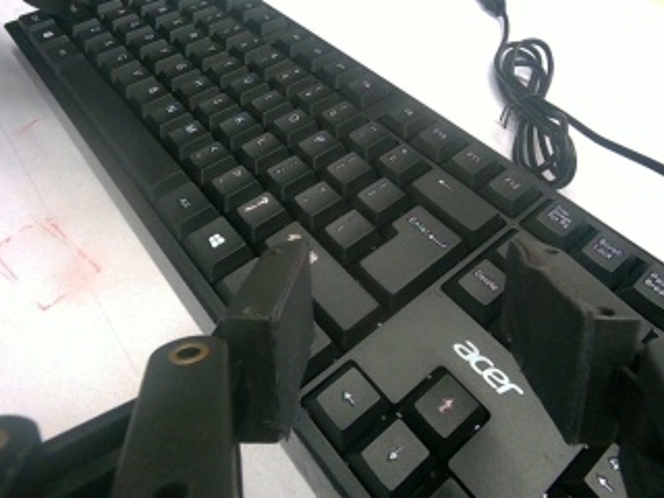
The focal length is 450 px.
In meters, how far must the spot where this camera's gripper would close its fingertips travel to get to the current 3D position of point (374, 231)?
0.048

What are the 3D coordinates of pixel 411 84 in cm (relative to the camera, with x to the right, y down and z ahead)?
(4.5, -9.2, 24.8)

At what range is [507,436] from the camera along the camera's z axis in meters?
0.118

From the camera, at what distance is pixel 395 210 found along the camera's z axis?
164mm

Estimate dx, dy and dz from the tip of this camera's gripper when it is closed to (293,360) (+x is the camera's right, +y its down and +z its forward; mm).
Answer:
(-25, 13, -30)

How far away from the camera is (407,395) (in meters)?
0.127

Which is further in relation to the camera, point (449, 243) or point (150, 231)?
point (150, 231)

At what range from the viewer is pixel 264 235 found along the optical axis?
0.534ft

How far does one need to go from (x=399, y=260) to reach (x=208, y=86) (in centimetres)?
13.3

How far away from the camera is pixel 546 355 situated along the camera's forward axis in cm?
8.0

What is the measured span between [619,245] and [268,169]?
0.426 feet

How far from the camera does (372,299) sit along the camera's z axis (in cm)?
14.2

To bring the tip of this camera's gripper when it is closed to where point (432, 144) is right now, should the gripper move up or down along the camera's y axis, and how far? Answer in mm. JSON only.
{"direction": "up", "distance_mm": 49}

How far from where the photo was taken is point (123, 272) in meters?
0.180

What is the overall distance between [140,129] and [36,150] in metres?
0.062

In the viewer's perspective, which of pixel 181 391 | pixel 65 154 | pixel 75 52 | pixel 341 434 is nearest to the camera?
pixel 181 391

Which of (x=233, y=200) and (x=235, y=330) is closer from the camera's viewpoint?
(x=235, y=330)

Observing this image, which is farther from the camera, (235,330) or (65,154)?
(65,154)

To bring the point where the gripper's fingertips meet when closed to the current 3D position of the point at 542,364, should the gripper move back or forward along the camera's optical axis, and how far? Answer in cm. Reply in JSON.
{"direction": "back", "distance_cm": 3.0}

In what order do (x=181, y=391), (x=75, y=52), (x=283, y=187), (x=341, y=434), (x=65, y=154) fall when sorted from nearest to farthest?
(x=181, y=391) → (x=341, y=434) → (x=283, y=187) → (x=65, y=154) → (x=75, y=52)

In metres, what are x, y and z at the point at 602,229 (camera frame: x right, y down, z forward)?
(0.095, -0.007, 0.151)

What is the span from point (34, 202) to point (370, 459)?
182 millimetres

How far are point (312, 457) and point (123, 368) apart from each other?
0.242 feet

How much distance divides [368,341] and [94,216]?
0.438 feet

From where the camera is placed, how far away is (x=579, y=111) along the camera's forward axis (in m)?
0.232

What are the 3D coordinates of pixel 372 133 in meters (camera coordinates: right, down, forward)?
(0.017, -0.048, 0.187)

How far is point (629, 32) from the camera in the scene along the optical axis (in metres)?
0.279
